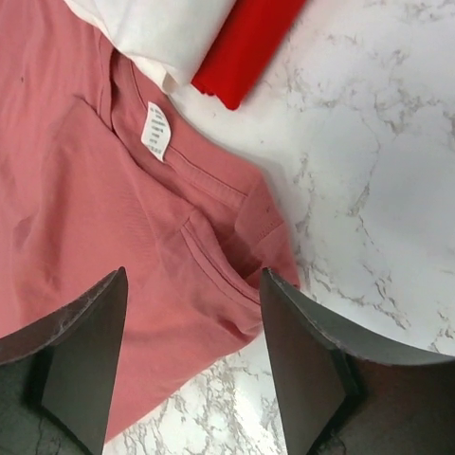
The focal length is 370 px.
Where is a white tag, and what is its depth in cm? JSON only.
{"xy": [155, 136], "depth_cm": 24.9}
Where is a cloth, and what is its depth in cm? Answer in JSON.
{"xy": [254, 28], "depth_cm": 18.3}
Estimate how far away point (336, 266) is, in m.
0.178
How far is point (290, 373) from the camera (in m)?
0.104
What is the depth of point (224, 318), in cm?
20.3
